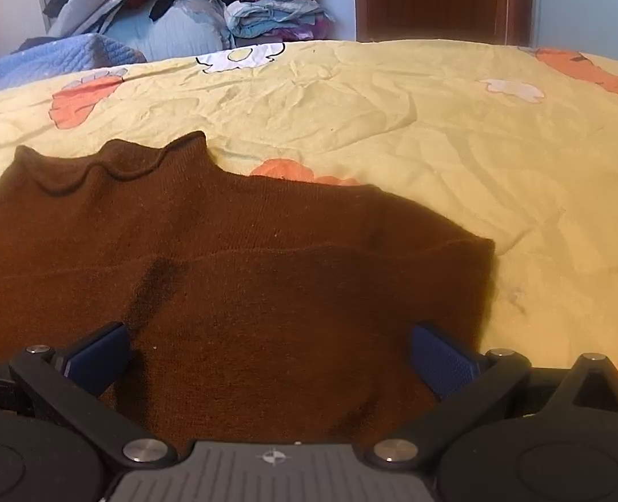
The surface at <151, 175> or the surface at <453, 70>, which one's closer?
The surface at <151, 175>
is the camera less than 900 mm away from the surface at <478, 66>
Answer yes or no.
Yes
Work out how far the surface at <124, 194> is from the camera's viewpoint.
240 mm
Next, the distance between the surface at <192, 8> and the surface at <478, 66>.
1547 mm
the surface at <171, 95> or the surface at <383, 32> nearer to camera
The surface at <171, 95>
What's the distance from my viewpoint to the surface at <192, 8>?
1527 mm
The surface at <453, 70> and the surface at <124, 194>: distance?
330 mm
